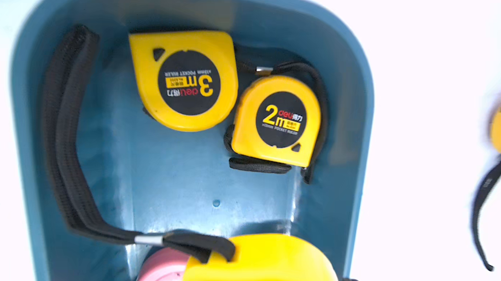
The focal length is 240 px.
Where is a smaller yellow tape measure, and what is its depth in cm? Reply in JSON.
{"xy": [184, 62], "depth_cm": 13.7}
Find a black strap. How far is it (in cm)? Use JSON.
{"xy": [491, 177], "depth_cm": 26.6}
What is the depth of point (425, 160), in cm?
24.0
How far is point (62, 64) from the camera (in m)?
0.105
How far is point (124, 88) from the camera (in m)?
0.156
